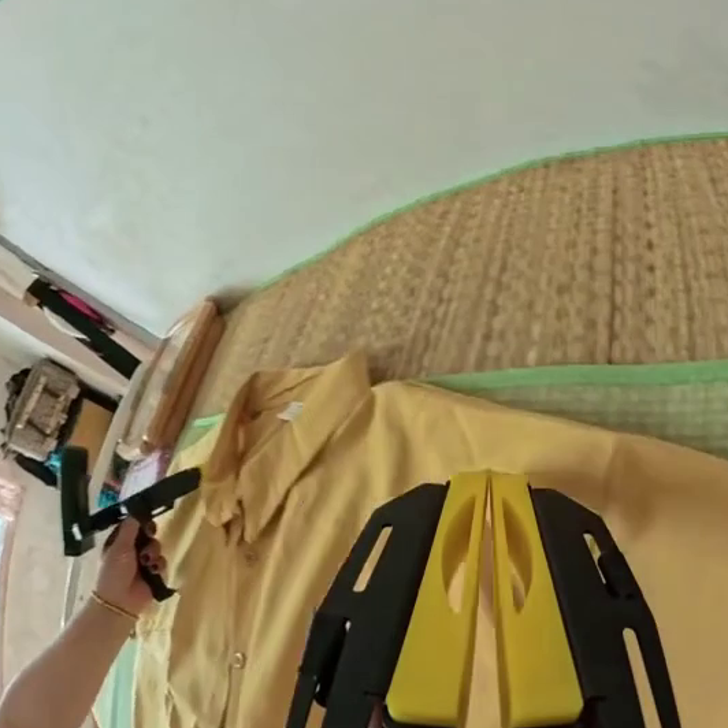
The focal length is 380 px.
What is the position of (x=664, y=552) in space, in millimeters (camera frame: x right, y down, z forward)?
(143, 85, 128)

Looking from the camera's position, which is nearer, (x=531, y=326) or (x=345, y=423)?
(x=531, y=326)

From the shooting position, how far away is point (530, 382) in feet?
0.85

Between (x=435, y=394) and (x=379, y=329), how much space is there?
0.527 feet

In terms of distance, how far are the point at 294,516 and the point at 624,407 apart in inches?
11.88

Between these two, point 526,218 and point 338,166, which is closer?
point 526,218

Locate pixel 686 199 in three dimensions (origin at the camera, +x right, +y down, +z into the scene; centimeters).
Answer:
(26.0, -17.3, 25.2)

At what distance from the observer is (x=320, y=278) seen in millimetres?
656

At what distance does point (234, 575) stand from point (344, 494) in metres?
0.20

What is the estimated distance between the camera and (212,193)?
69.1 cm

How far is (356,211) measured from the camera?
62.8cm

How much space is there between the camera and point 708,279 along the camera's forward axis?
0.20 meters

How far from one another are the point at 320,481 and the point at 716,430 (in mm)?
323

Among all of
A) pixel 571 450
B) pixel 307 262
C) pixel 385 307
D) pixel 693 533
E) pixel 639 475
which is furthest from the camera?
pixel 307 262

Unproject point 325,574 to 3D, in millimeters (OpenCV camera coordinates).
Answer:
(-41, 172, 294)

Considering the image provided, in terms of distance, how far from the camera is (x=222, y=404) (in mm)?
705

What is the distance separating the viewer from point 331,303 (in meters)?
0.57

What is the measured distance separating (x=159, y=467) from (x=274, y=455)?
562mm

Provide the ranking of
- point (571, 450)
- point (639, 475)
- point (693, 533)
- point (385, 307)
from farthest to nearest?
point (385, 307) → point (571, 450) → point (639, 475) → point (693, 533)

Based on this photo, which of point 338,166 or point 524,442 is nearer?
point 524,442

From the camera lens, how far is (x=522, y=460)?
21.5 centimetres

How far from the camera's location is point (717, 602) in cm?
9.6

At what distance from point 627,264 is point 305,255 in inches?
23.91
